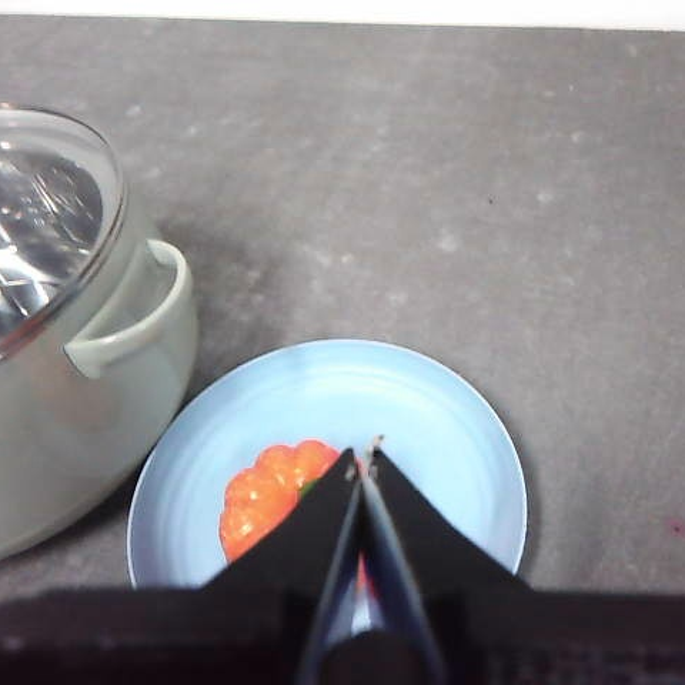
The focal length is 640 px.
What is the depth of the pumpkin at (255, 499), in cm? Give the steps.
Actual size ≈ 6.2 cm
Edges: (219, 536), (315, 440)
Size in the image = √((315 − 219)² + (536 − 440)²) = 136 px
Depth = focal length × actual size ÷ size in the image = 640 × 6.2 ÷ 136 = 29.2 cm
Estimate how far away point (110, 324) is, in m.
0.299
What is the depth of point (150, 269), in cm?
32.3
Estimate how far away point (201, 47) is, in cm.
72.7
